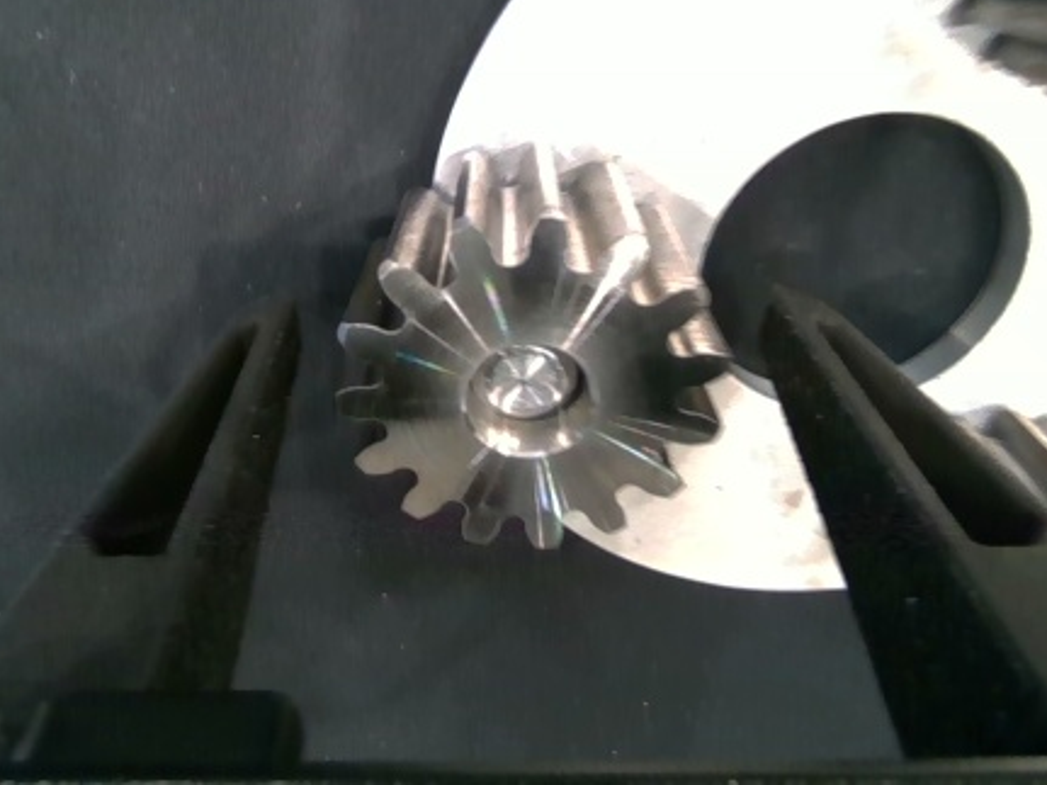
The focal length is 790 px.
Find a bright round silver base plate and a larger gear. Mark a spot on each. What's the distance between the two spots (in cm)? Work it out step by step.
Bright round silver base plate: at (708, 32), depth ≈ 10.8 cm
Larger gear: at (552, 356), depth ≈ 10.4 cm
Offset in the image plane ≈ 5.0 cm
Depth offset = 10.8 - 10.4 = 0.4 cm
Distance = √(offset in the image plane² + depth offset²) = √(5.0² + 0.4²) = 5.0 cm
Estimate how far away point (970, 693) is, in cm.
7.2
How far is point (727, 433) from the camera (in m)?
0.139
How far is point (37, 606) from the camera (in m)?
0.073
